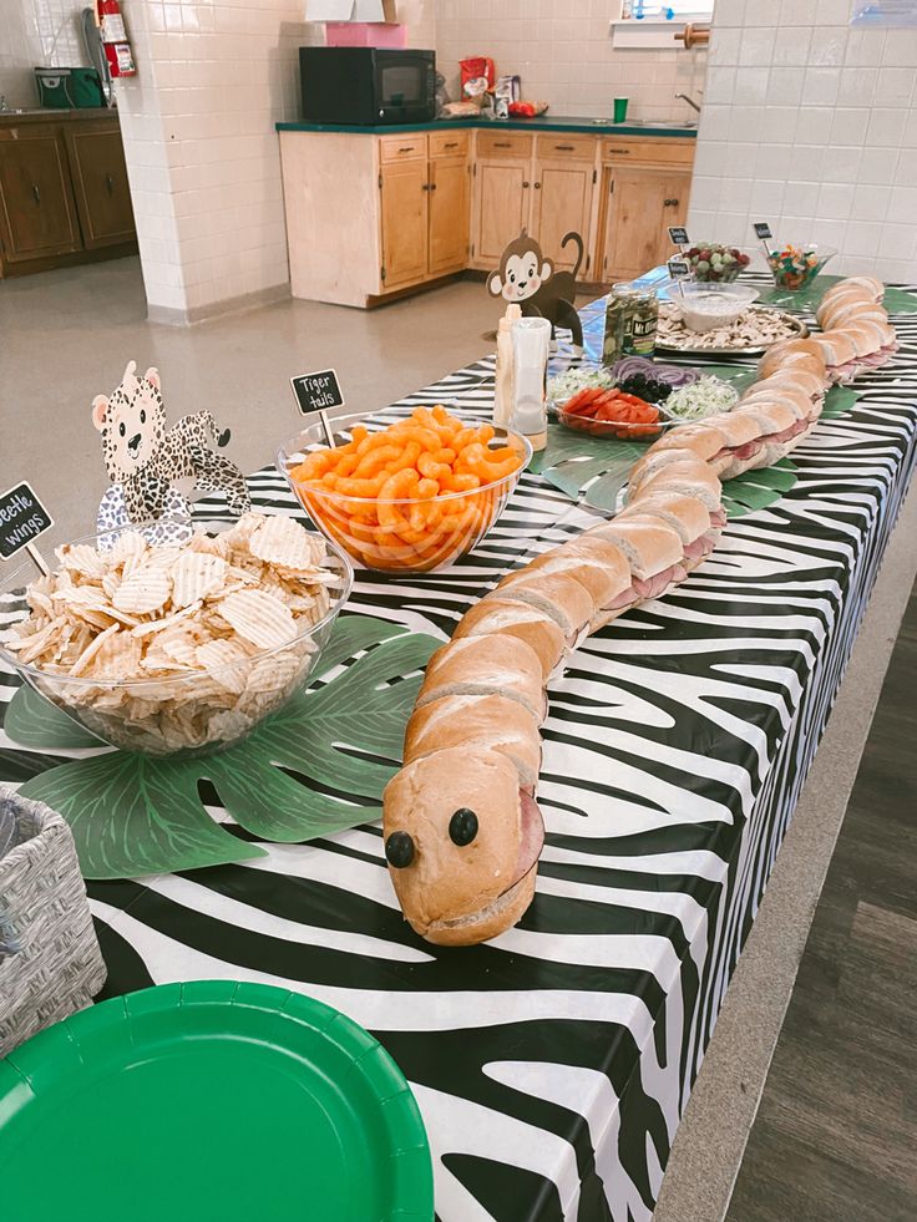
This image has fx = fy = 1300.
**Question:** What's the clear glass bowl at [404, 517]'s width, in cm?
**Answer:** The clear glass bowl at [404, 517]: about 21.1 centimeters.

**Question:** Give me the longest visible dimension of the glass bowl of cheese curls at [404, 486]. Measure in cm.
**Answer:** Around 23.3 centimeters, longest side.

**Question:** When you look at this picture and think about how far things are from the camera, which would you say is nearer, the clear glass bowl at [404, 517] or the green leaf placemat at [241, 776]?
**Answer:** The green leaf placemat is closer.

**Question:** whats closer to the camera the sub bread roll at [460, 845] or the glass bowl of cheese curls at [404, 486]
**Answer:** Should be the sub bread roll.

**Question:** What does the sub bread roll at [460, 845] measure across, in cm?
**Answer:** Just about 11.0 centimeters.

